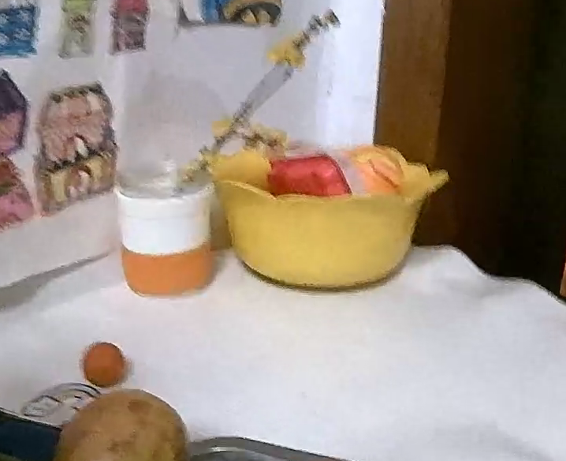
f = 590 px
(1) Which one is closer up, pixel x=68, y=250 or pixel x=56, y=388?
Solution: Pixel x=56, y=388
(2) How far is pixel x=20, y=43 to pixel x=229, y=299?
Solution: 28.0 cm
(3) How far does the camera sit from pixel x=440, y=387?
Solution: 38.5 cm
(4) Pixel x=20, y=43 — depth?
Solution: 41.2 cm
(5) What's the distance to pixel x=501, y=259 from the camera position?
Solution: 80.5 cm
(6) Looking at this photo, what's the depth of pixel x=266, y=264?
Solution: 51.8 cm
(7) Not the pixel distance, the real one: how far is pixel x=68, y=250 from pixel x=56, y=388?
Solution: 15.1 cm
